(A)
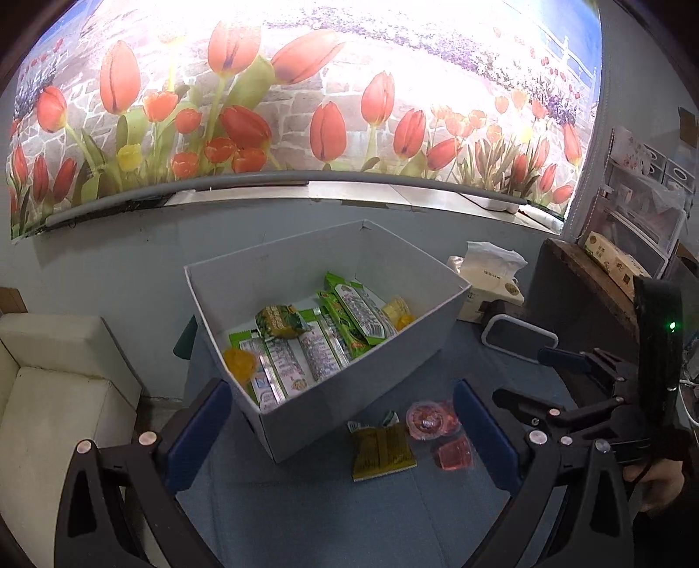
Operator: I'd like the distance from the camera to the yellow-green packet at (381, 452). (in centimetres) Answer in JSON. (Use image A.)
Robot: {"answer_cm": 23.9}
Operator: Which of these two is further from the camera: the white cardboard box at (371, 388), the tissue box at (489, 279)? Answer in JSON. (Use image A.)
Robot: {"answer": "tissue box"}
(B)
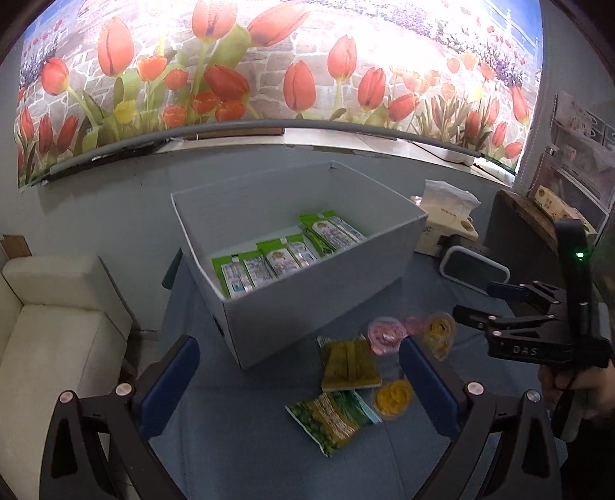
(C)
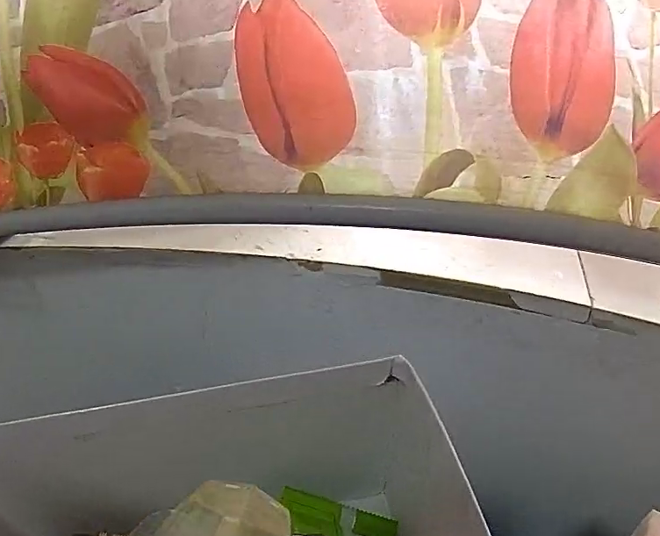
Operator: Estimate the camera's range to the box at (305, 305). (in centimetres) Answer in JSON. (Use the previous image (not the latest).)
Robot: {"answer_cm": 22.9}
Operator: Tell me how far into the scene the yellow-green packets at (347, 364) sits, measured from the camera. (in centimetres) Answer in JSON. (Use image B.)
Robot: {"answer_cm": 22.9}
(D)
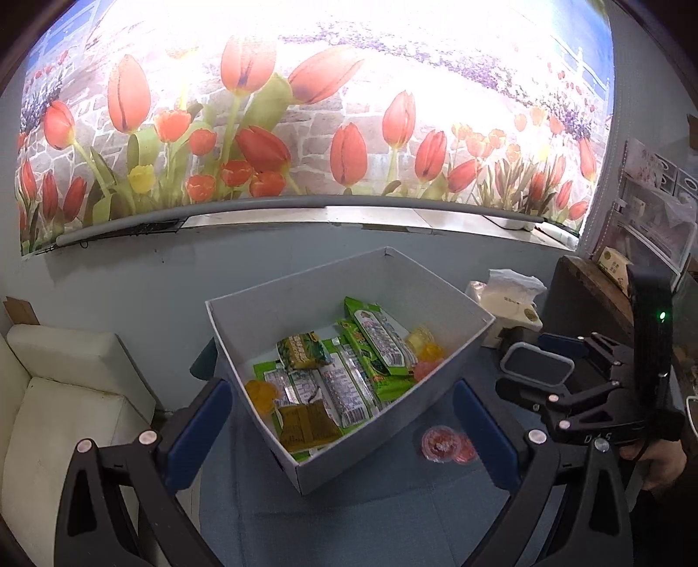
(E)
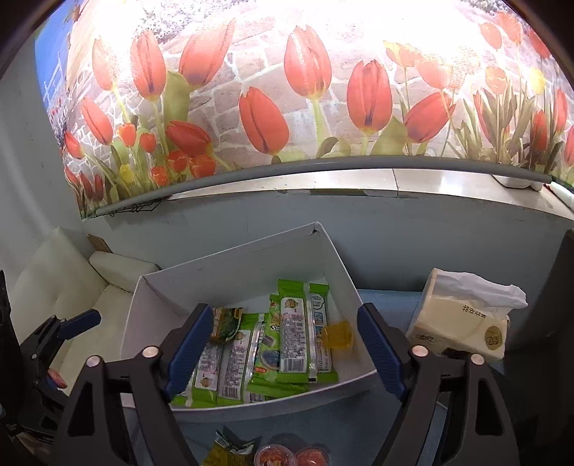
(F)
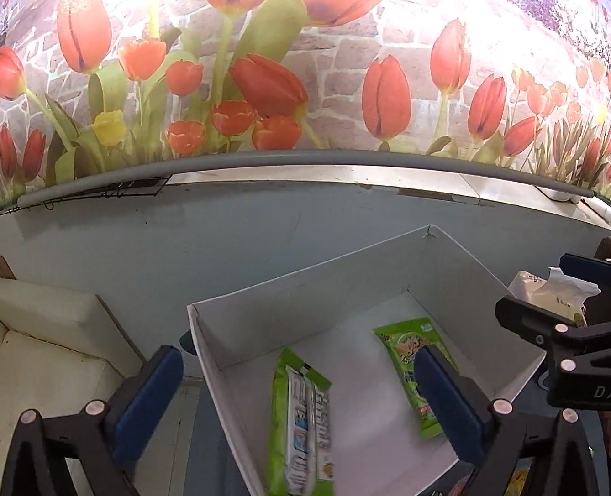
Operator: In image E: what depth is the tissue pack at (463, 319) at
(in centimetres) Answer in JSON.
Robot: {"answer_cm": 17.7}
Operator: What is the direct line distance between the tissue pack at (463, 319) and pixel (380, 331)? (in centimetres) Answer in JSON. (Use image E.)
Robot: {"answer_cm": 18.9}
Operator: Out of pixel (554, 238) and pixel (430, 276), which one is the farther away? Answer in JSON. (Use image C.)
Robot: {"answer": "pixel (430, 276)"}
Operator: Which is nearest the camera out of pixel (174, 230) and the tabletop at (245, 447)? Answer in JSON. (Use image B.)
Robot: {"answer": "tabletop at (245, 447)"}
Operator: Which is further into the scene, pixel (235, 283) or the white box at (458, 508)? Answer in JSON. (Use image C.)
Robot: {"answer": "pixel (235, 283)"}
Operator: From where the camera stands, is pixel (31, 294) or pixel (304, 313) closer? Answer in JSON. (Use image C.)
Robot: {"answer": "pixel (304, 313)"}
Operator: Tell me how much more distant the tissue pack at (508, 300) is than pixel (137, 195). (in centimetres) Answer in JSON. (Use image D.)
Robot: {"answer_cm": 8.9}
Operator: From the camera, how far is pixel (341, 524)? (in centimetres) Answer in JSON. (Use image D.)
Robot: {"answer_cm": 20.3}
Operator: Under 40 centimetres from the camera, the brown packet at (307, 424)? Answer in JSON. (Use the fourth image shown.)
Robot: {"answer": true}
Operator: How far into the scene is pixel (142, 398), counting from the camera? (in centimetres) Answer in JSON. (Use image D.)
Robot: {"answer_cm": 61.7}
